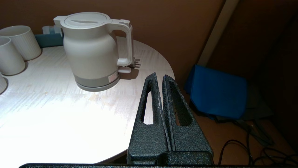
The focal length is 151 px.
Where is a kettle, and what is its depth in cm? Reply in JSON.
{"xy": [93, 49], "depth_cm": 34.6}
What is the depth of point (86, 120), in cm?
34.8
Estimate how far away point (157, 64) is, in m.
0.52
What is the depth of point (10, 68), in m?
0.45
